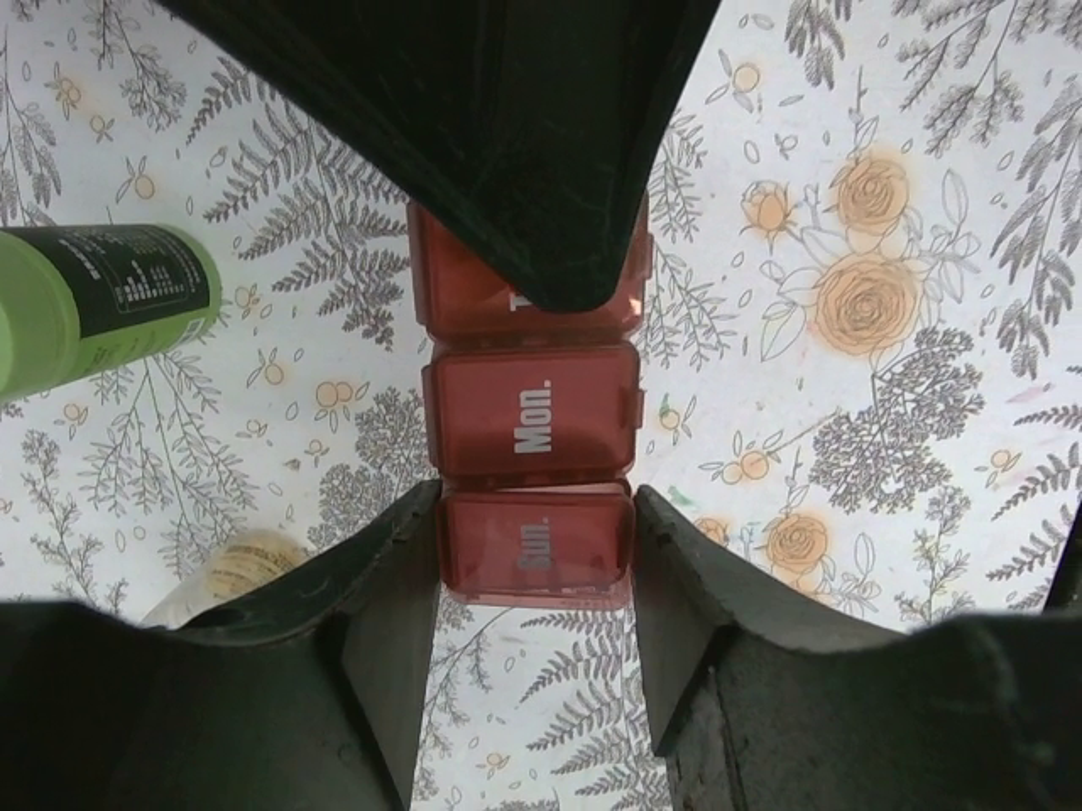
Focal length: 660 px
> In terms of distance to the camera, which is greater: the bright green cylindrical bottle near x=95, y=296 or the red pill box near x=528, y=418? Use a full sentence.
Of the bright green cylindrical bottle near x=95, y=296 and the red pill box near x=528, y=418, the one farther from the camera is the bright green cylindrical bottle.
